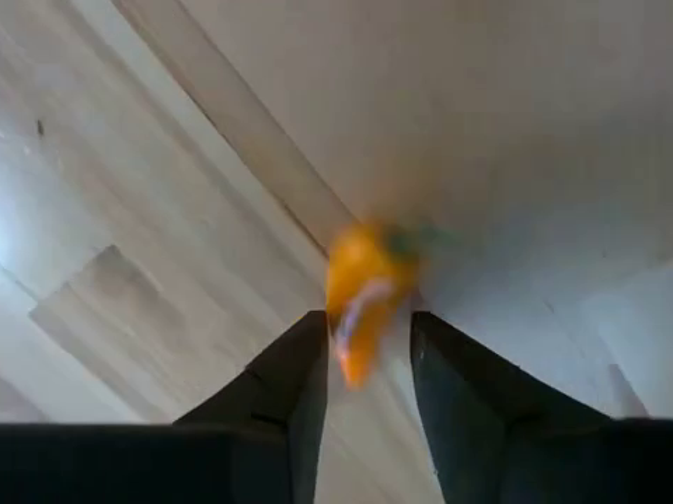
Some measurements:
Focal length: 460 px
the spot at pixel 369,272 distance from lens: 102 millimetres
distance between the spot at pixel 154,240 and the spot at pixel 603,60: 105 millimetres
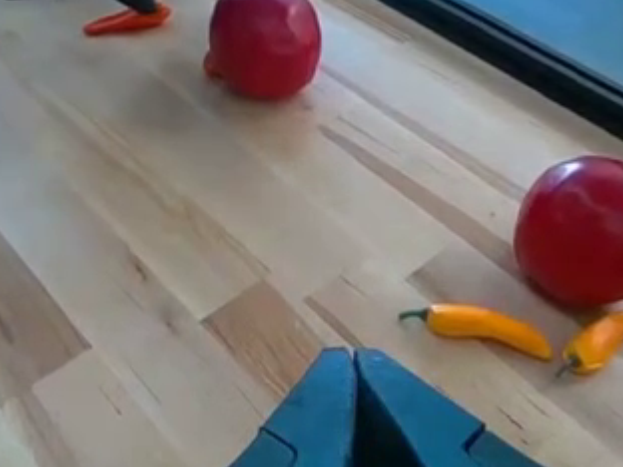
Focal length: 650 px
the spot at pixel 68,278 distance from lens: 303 millimetres
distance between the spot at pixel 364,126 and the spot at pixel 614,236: 165 millimetres
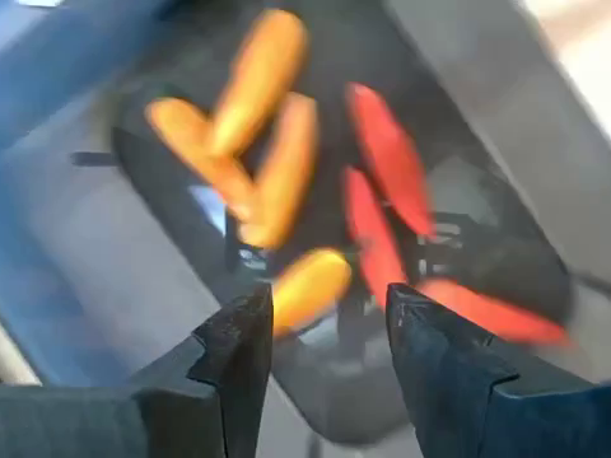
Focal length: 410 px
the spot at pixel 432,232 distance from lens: 158 millimetres
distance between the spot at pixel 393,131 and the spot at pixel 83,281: 141 millimetres
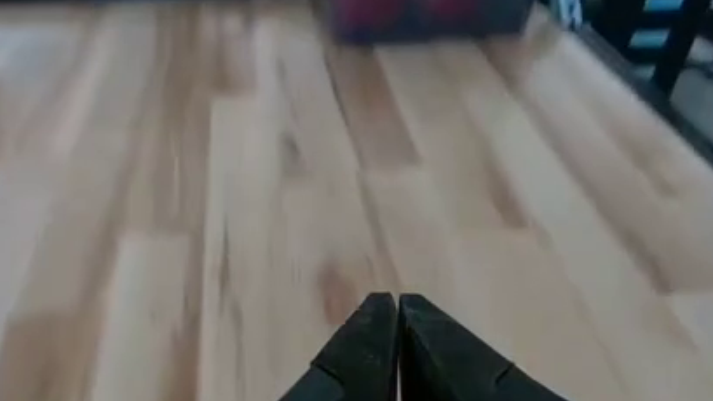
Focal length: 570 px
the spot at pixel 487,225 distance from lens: 312 millimetres
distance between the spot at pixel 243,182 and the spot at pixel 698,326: 249 millimetres
